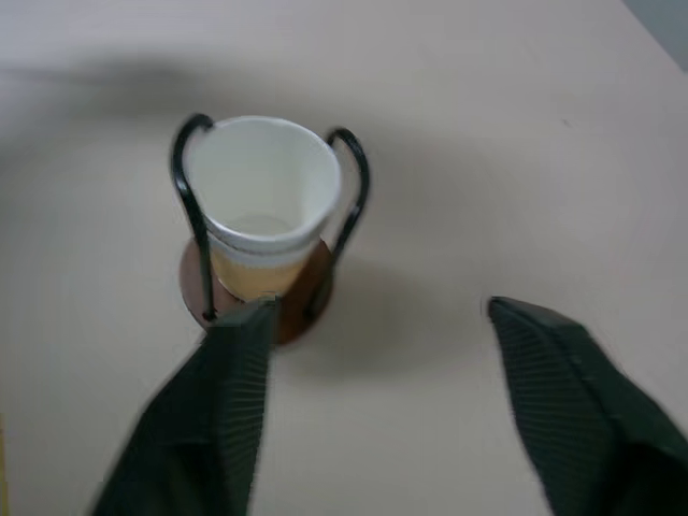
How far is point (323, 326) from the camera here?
29.3 centimetres

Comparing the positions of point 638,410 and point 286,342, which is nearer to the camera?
point 638,410

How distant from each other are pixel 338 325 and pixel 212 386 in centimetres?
23.1

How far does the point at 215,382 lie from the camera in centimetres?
6.7

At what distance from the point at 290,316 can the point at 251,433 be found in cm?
20.9

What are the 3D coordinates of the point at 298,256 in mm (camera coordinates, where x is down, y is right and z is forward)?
(-1, -21, 225)

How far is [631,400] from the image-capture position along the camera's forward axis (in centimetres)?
6.5

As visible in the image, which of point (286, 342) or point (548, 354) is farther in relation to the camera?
point (286, 342)

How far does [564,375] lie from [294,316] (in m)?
0.23

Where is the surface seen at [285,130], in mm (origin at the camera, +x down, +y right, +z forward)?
(-67, -28, 224)

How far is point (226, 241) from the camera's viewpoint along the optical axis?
20.3 centimetres

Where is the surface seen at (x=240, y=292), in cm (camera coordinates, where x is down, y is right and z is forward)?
(2.2, -6.0, 26.2)

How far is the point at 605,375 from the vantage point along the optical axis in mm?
69

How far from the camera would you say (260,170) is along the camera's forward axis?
24.6cm

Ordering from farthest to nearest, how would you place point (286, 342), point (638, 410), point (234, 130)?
point (286, 342)
point (234, 130)
point (638, 410)

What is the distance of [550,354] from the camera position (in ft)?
0.25

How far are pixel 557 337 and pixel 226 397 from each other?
0.06m

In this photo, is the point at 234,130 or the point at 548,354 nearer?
the point at 548,354

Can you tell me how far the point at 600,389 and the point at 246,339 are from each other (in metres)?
0.06

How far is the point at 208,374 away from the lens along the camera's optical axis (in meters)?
0.07

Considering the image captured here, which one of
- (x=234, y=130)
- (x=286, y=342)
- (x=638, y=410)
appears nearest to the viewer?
(x=638, y=410)

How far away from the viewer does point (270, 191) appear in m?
0.26
